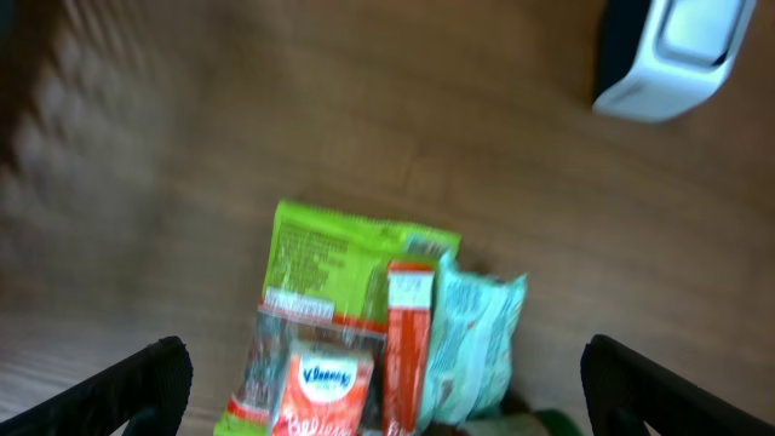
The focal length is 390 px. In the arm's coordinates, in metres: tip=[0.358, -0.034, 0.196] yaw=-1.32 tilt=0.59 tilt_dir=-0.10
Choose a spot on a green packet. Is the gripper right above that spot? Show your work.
Green packet: pixel (334, 248)
Spot straight below the gripper: (326, 290)
Error right in the picture ≈ 0.005 m
Error up in the picture ≈ 0.029 m
Picture right, in the arm's axes = (cos(yaw), sin(yaw)) = (cos(-1.32), sin(-1.32)) = (0.248, -0.969)
Picture up, in the arm's axes = (-sin(yaw), cos(yaw)) = (0.969, 0.248)
Move = error right · picture right + error up · picture up = 0.005 · (0.248, -0.969) + 0.029 · (0.969, 0.248) = (0.029, 0.002) m
New position = tip + move = (0.358, -0.034) + (0.029, 0.002) = (0.387, -0.032) m
Distance to move = √(0.029² + 0.002²) = 0.029 m
Lined up (within 0.02 m)? 0.029 ≥ 0.02, so no
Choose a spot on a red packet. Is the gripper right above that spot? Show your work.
Red packet: pixel (409, 276)
Spot straight below the gripper: (326, 290)
Error right in the picture ≈ 0.058 m
Error up in the picture ≈ 0.010 m
Picture right, in the arm's axes = (cos(yaw), sin(yaw)) = (cos(-1.32), sin(-1.32)) = (0.248, -0.969)
Picture up, in the arm's axes = (-sin(yaw), cos(yaw)) = (0.969, 0.248)
Move = error right · picture right + error up · picture up = 0.058 · (0.248, -0.969) + 0.010 · (0.969, 0.248) = (0.024, -0.054) m
New position = tip + move = (0.358, -0.034) + (0.024, -0.054) = (0.382, -0.088) m
Distance to move = √(0.024² + (-0.054)²) = 0.059 m
Lined up (within 0.02 m)? 0.059 ≥ 0.02, so no
